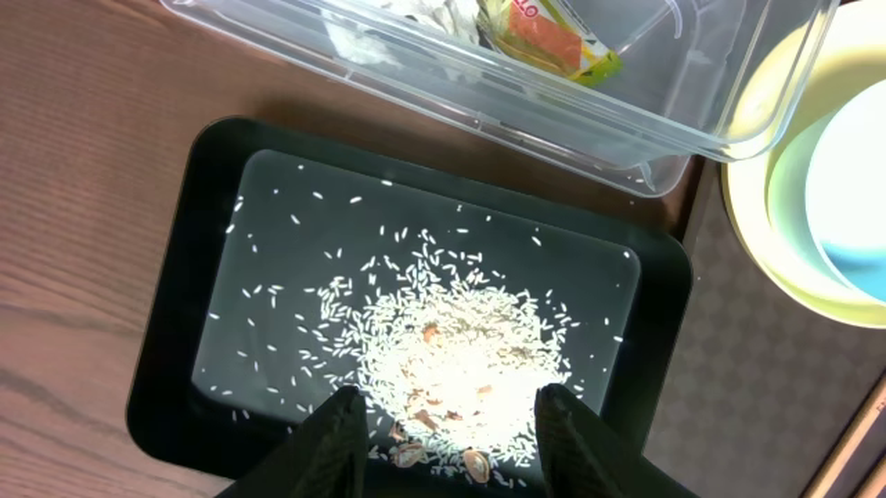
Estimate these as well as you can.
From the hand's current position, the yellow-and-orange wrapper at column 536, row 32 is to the right.
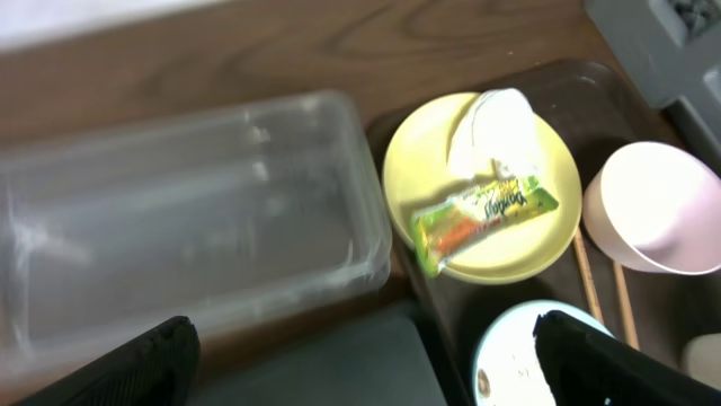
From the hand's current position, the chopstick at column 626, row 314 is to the right.
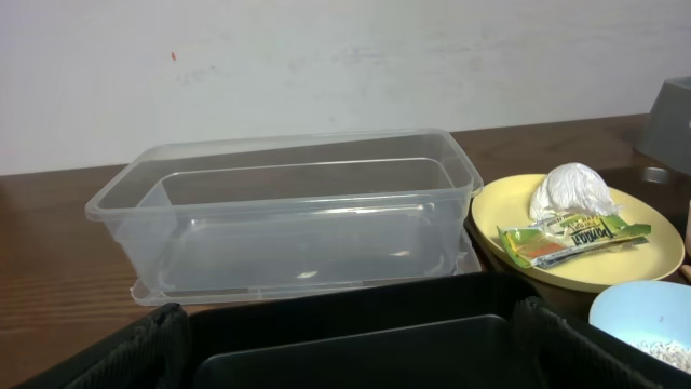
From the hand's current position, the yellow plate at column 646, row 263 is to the right.
